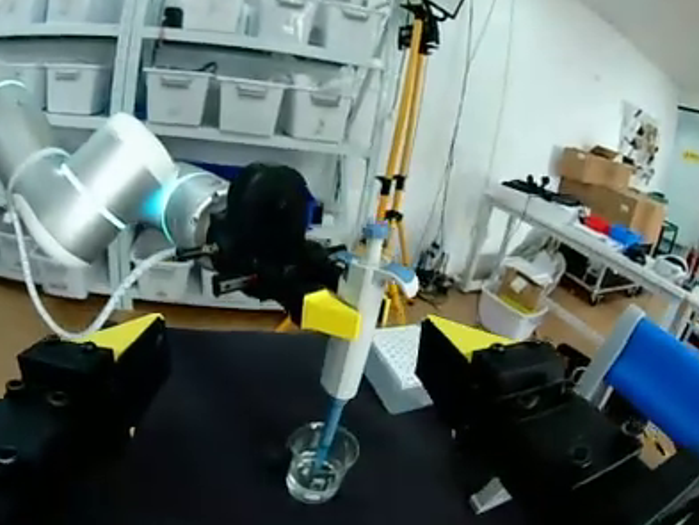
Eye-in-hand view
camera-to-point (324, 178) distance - 7.4 ft.
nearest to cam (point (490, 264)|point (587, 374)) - Point (587, 374).
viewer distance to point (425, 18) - 4.5 ft.
